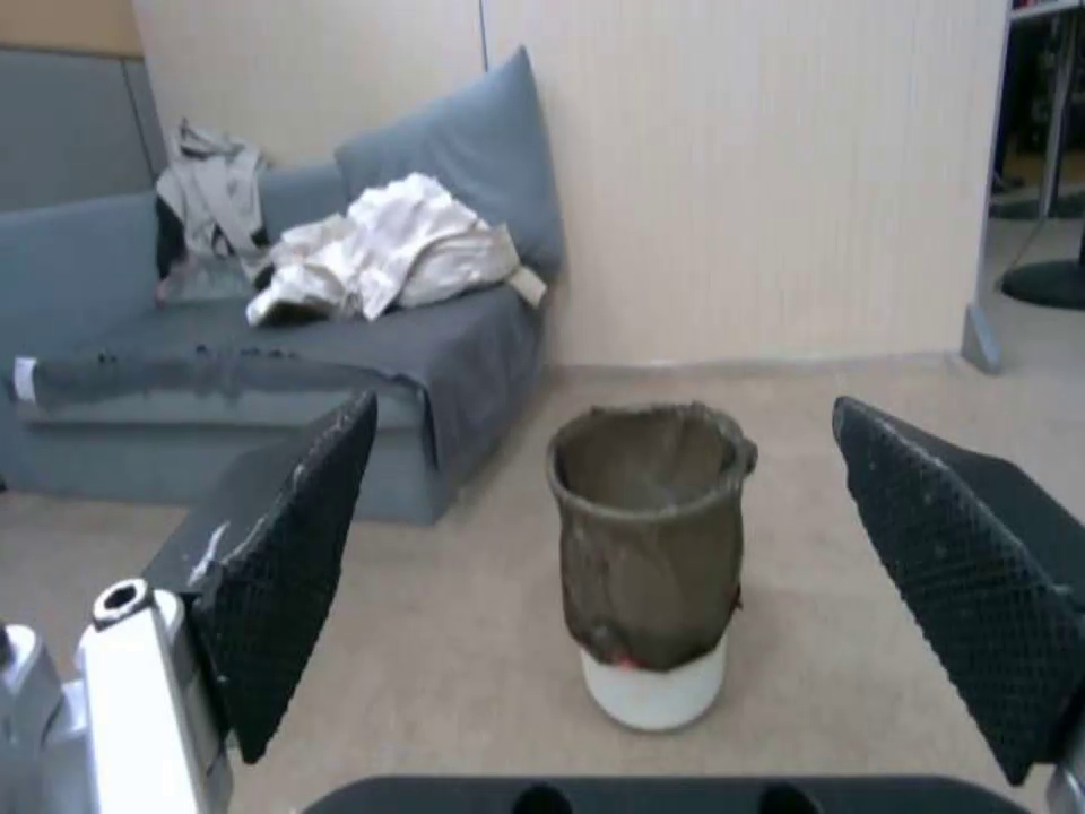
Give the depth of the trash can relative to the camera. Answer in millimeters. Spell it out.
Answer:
Five hundred ninety-three millimetres.
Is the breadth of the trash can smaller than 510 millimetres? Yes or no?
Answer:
Yes.
